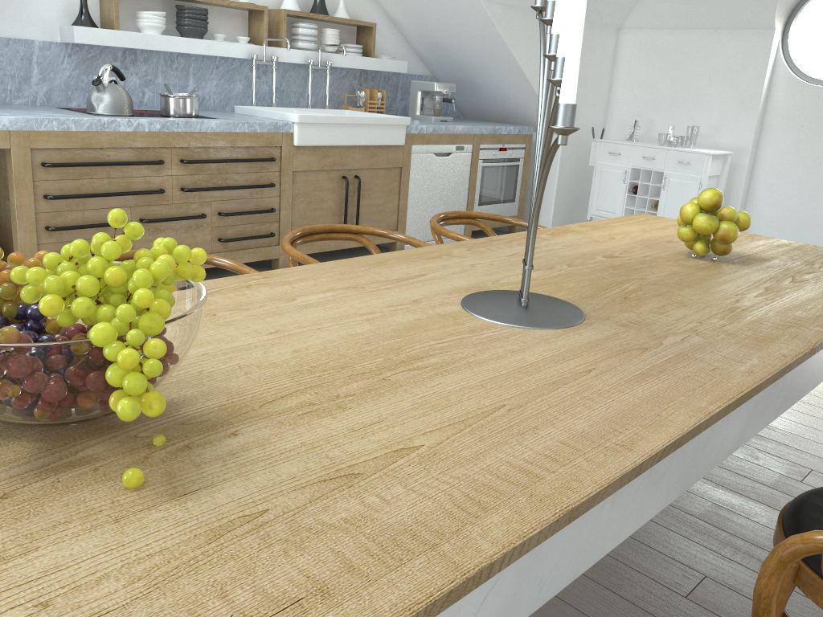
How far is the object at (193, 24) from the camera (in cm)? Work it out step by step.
Opposite edges: (176, 19), (207, 25)
Physical size: about 21.4 cm
Size in pixels = sqrt((207 - 176)^2 + (25 - 19)^2) = 32 px
Focal length: about 710 px
Depth = focal length * physical size / size in pixels = 710 * 21.4 / 32 = 474.8 cm
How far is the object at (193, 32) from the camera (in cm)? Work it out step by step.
Opposite edges: (175, 28), (207, 31)
Physical size: about 21.3 cm
Size in pixels = sqrt((207 - 175)^2 + (31 - 28)^2) = 32 px
Depth = focal length * physical size / size in pixels = 710 * 21.3 / 32 = 472.6 cm
